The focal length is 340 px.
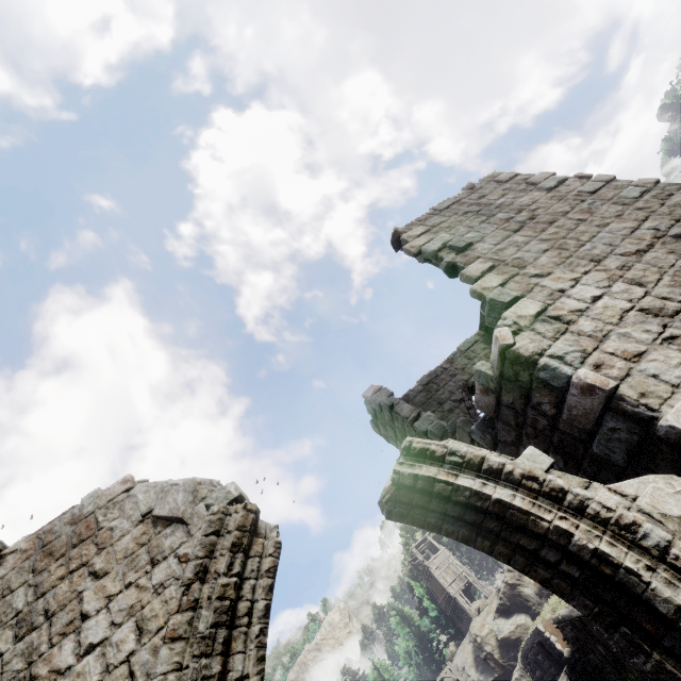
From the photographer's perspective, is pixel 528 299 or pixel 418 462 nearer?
pixel 418 462

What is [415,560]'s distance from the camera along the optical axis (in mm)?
40781

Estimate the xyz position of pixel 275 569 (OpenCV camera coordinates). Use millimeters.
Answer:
(-677, 2371, 3521)

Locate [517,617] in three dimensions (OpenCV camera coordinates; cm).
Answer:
(1359, 2125, 2611)

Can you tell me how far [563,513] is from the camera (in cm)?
294

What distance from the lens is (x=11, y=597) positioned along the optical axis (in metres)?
3.60

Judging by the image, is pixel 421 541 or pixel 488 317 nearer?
pixel 488 317

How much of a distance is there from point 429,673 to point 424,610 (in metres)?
22.5

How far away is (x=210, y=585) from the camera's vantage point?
3105 millimetres

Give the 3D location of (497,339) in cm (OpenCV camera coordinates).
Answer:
(218, -1, 473)

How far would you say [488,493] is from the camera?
3.15 meters

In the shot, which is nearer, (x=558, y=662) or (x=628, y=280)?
(x=628, y=280)

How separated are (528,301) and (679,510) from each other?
3019mm

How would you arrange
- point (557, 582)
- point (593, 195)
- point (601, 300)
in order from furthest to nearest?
1. point (593, 195)
2. point (601, 300)
3. point (557, 582)

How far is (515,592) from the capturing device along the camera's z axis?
26.5 m

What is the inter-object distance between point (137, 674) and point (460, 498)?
125 inches

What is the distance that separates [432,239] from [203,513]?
6449 mm

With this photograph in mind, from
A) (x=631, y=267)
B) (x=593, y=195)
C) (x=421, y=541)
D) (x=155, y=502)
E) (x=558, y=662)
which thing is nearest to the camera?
(x=155, y=502)

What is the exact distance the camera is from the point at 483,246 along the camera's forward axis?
6.69 m

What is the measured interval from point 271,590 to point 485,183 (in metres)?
9.84

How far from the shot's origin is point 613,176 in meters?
7.52

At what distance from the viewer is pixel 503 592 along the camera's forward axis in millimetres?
26953

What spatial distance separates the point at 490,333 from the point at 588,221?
6502mm
